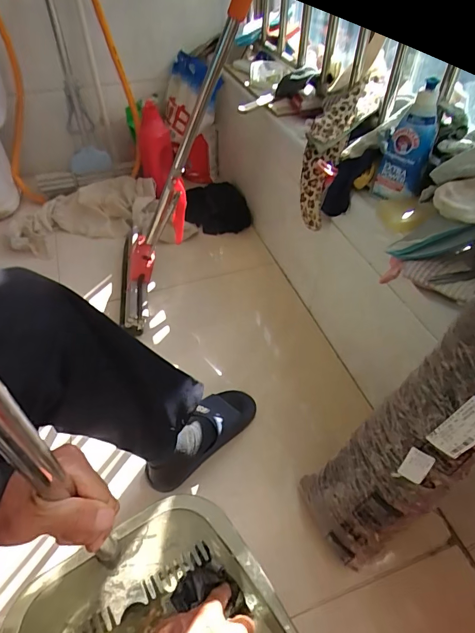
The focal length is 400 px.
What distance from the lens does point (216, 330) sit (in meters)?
1.010

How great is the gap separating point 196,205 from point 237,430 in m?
0.755

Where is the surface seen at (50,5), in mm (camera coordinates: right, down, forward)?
(-610, -1015, 1309)

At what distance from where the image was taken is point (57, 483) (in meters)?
0.295

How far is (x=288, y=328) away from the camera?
992 millimetres

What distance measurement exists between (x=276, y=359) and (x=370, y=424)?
1.257 ft

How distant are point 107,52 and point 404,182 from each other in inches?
44.07

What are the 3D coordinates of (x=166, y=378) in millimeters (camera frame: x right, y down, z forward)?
(-105, 92, 590)

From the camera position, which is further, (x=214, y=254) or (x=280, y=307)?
(x=214, y=254)

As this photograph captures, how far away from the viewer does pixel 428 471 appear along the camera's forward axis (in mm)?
506

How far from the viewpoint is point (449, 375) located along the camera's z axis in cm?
46.1

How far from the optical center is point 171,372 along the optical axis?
1.963ft

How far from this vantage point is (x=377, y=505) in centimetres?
56.6

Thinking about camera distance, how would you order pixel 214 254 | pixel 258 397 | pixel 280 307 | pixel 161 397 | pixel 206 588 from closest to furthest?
1. pixel 206 588
2. pixel 161 397
3. pixel 258 397
4. pixel 280 307
5. pixel 214 254

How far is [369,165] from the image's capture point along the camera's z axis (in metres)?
0.723

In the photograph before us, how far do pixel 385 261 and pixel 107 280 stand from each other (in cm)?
77.6

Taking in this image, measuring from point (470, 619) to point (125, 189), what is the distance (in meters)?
1.297

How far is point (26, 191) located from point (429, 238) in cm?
128.6

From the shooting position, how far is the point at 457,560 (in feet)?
2.154

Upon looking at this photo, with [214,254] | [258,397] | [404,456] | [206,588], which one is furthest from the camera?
[214,254]

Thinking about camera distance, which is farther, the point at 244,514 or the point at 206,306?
the point at 206,306

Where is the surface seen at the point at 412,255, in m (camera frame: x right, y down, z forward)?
(0.256, -0.090, 0.587)

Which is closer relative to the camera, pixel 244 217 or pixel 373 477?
pixel 373 477
